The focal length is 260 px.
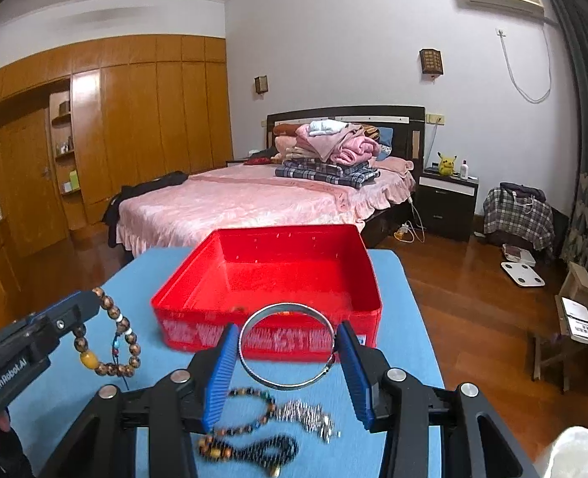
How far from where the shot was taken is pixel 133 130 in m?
2.52

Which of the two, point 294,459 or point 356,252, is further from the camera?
point 356,252

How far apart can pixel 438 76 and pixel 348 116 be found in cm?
103.2

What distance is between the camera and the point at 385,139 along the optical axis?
6.867 ft

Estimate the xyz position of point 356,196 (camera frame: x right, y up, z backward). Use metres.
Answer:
(0.334, 0.231, -1.345)

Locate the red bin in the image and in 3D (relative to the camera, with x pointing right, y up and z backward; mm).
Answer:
(287, 275), at (-10, -60, -416)

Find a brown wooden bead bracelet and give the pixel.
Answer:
(111,335)

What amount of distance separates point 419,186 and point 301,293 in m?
1.80

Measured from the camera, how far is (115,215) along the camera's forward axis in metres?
1.57

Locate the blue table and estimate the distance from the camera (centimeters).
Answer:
(408, 310), 31.4 centimeters

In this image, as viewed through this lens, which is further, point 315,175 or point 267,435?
point 315,175

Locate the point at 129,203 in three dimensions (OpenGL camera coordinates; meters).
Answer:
(-1.054, 0.253, -1.401)

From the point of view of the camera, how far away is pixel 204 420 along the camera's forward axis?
52mm

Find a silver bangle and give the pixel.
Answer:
[287, 345]

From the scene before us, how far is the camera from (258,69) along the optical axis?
9.515ft

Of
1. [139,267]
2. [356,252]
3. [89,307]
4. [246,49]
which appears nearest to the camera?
[89,307]

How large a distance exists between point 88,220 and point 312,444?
130.83 inches

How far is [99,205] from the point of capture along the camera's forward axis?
2417mm

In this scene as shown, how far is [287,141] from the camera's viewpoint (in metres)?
1.87

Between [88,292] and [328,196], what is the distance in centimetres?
112.3

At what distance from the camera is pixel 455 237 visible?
1707 millimetres
